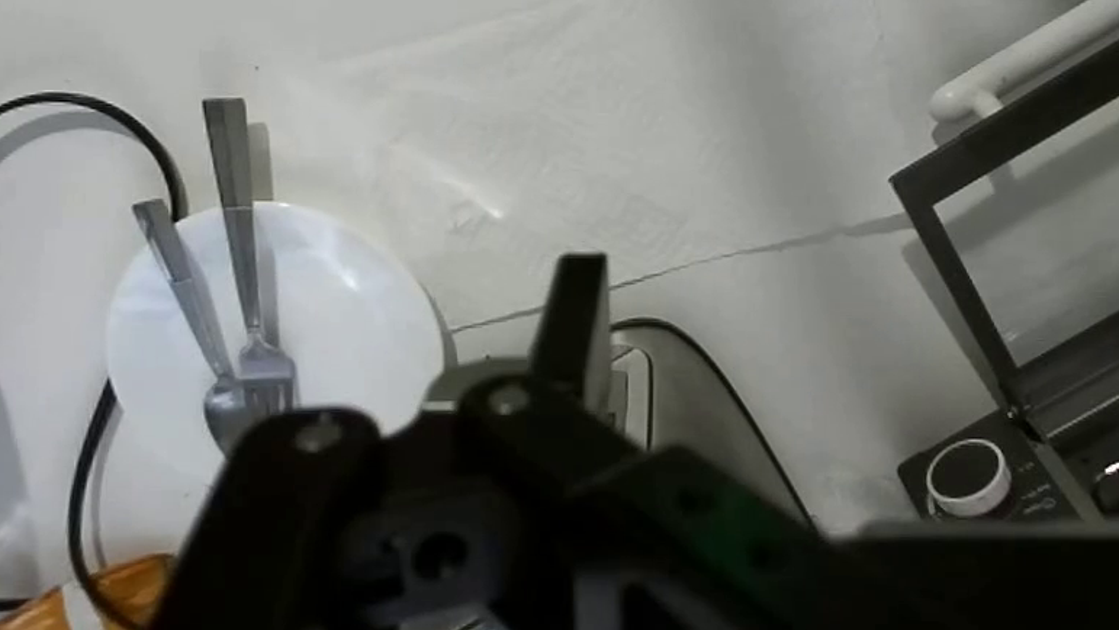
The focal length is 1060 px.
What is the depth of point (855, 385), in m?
0.601
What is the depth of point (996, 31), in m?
0.549
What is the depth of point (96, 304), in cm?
56.0
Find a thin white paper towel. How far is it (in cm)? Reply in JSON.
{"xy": [648, 125], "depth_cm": 55.1}
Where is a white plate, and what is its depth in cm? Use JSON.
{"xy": [357, 321], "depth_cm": 56.8}
